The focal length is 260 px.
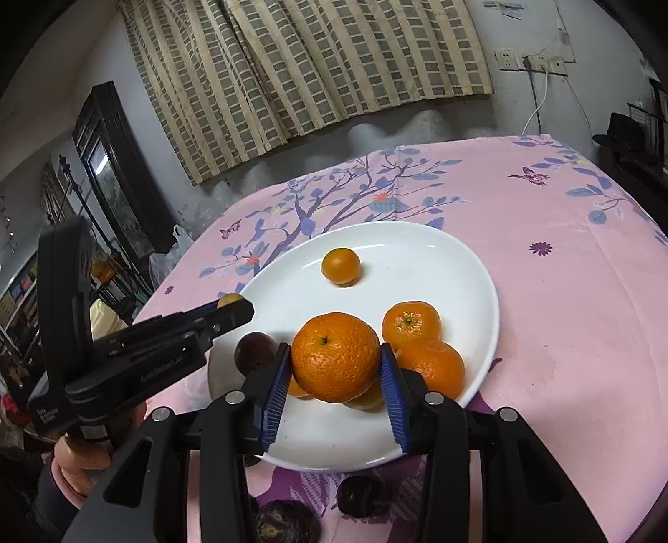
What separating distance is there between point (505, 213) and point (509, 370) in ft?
0.69

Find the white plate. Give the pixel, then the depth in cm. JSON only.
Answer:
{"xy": [479, 293], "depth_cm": 17.2}

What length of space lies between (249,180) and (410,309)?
3.979 feet

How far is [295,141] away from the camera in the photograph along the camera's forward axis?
0.98 meters

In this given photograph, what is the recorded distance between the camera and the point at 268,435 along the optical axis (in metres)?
0.07

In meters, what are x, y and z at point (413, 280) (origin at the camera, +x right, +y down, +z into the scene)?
(0.073, -0.004, 0.234)

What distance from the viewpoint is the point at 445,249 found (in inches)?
8.74

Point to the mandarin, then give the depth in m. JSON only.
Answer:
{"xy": [335, 356], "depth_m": 0.105}

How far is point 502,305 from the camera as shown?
0.18m

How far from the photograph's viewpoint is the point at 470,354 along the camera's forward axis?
149 mm

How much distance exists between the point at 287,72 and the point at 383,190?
67.8cm

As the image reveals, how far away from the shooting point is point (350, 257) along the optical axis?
0.837 ft

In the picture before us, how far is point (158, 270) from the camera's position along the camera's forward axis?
1064mm

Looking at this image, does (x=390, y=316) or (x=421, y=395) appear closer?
(x=421, y=395)

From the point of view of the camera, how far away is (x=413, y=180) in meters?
0.40

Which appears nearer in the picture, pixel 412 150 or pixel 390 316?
pixel 390 316

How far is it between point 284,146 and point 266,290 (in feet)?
3.10

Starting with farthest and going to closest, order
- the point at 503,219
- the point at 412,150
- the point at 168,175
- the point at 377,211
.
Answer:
the point at 168,175
the point at 412,150
the point at 377,211
the point at 503,219

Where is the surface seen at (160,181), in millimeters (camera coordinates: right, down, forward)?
(-1109, -650, 1256)
